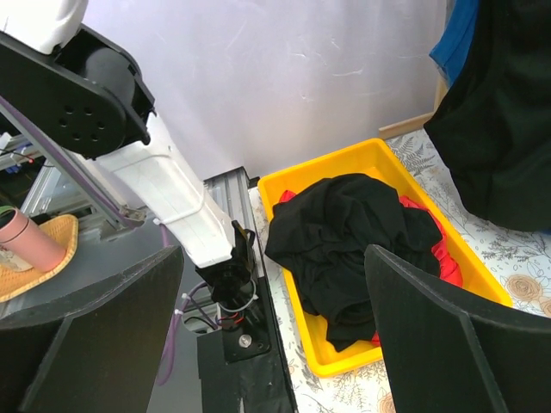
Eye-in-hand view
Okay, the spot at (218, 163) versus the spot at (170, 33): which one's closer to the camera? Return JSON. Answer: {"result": "spot at (170, 33)"}
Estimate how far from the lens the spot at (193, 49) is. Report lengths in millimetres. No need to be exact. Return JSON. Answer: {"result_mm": 582}
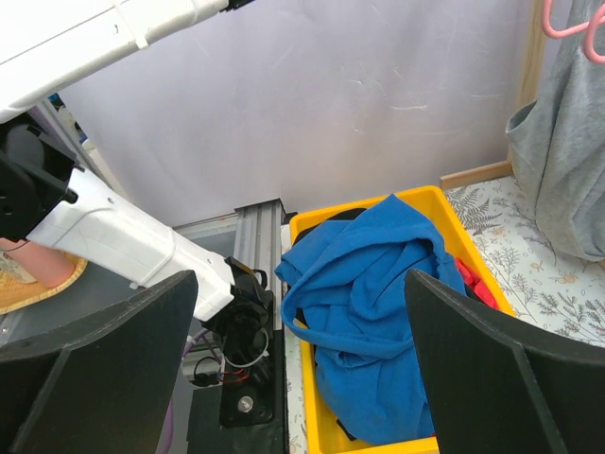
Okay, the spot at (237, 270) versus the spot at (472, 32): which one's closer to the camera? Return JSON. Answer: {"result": "spot at (237, 270)"}
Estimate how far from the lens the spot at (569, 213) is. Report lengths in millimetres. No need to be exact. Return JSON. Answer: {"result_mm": 461}
